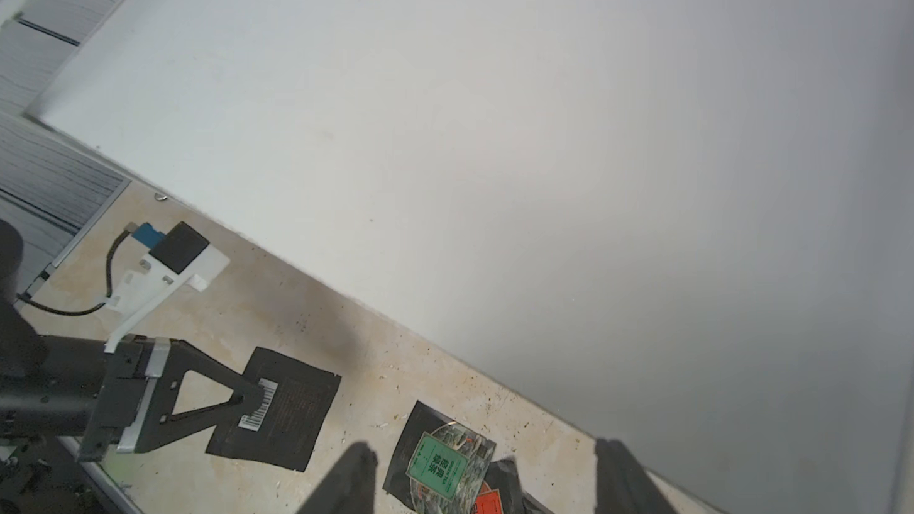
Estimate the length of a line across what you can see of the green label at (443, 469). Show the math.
Actual span ≈ 4.7 cm
Opposite edges: (414, 453), (459, 478)
Apparent span = √((459 - 414)² + (478 - 453)²) = 51 px
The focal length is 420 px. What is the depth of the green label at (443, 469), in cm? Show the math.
Distance = focal length × actual span / apparent span = 420 × 4.7 / 51 = 38.7 cm
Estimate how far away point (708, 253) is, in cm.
11.2
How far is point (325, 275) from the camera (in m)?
0.122
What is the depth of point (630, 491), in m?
0.076
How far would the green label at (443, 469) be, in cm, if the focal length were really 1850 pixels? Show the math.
Distance = focal length × actual span / apparent span = 1850 × 4.7 / 51 = 170.5 cm
